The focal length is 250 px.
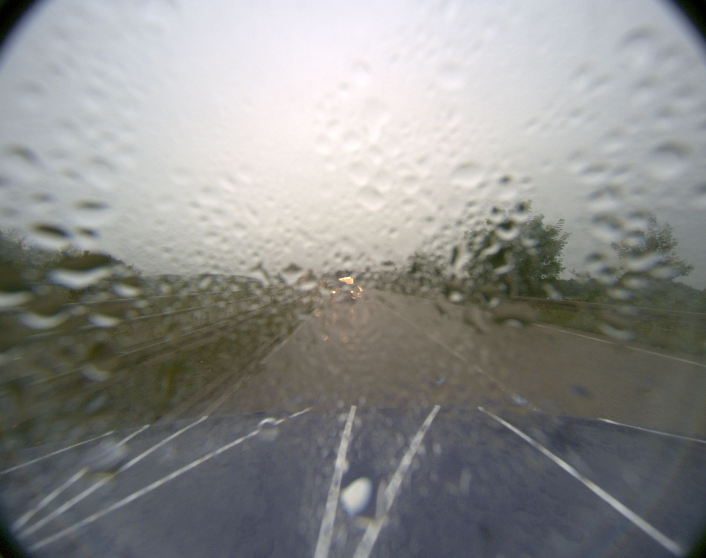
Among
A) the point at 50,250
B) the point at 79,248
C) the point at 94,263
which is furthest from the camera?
the point at 94,263

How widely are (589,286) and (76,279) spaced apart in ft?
125

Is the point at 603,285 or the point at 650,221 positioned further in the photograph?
the point at 603,285

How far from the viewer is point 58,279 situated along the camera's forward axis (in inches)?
821

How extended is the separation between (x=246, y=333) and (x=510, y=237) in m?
17.1

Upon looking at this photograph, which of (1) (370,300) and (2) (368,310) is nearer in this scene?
(2) (368,310)

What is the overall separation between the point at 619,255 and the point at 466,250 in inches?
329

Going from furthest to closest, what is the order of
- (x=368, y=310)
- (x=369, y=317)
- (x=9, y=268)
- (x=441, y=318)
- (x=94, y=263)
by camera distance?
1. (x=94, y=263)
2. (x=9, y=268)
3. (x=368, y=310)
4. (x=369, y=317)
5. (x=441, y=318)

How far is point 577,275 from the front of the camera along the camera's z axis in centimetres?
1339

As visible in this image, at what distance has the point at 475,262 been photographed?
1592cm

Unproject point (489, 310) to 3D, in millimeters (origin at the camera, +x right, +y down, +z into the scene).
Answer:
(5848, 1234, 10751)

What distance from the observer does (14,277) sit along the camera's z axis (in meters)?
20.2

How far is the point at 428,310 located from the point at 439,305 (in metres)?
2.43

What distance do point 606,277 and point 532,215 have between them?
16.7 feet

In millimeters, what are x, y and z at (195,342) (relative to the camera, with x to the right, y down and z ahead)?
(-3057, 1173, 4786)

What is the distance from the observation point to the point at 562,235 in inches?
531

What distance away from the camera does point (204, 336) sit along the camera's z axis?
188 inches

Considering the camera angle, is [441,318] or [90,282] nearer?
[441,318]

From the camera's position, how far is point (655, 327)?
549 centimetres

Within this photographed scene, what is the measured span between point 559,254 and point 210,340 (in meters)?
17.7

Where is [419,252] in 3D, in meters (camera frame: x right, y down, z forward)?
(8.23, -3.78, 31.57)

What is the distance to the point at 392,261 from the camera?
46564 mm

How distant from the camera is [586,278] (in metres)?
13.8
